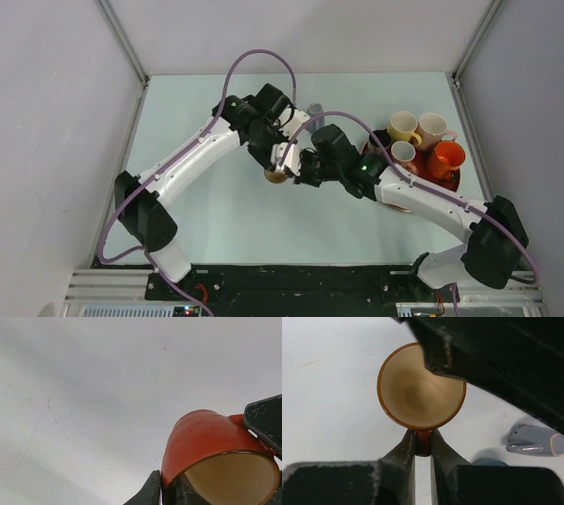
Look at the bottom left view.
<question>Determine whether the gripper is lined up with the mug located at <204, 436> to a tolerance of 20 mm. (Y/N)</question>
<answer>N</answer>
